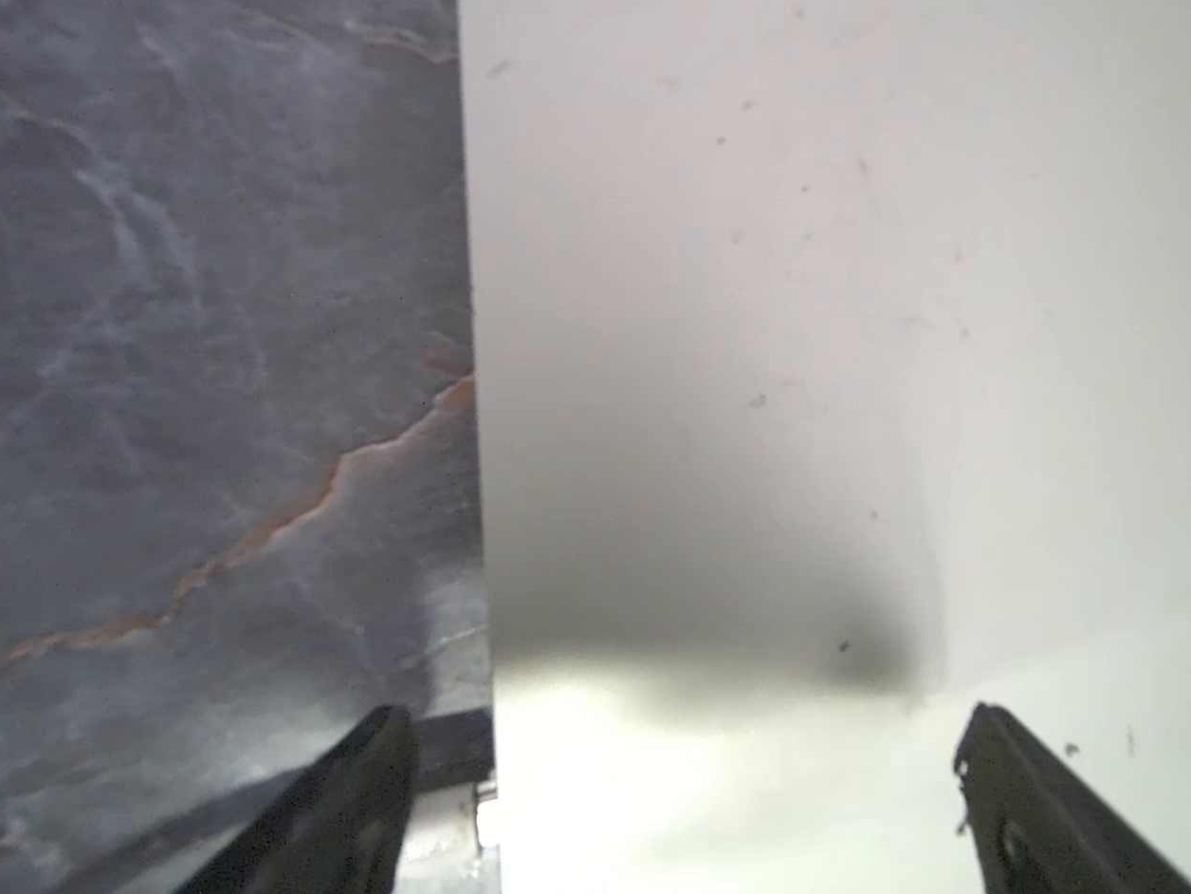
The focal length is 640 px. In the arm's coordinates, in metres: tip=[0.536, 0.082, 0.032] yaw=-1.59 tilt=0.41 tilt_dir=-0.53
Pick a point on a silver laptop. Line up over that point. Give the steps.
Silver laptop: at (950, 228)
Where the gripper would land: (669, 720)
Offset right in the image ≈ 0.043 m
Offset up in the image ≈ 0.074 m
Image right, in the arm's axes = (cos(yaw), sin(yaw)) = (cos(-1.59), sin(-1.59)) = (-0.019, -1.000)
Image up, in the arm's axes = (-sin(yaw), cos(yaw)) = (1.000, -0.019)
Move = offset right × image right + offset up × image up = 0.043 × (-0.019, -1.000) + 0.074 × (1.000, -0.019) = (0.073, -0.044) m
Goal = tip + move = (0.536, 0.082) + (0.073, -0.044) = (0.609, 0.038) m
Length of the move = √(0.073² + (-0.044)²) = 0.085 m
Already lined up (within 0.02 m)? 0.085 ≥ 0.02, so no
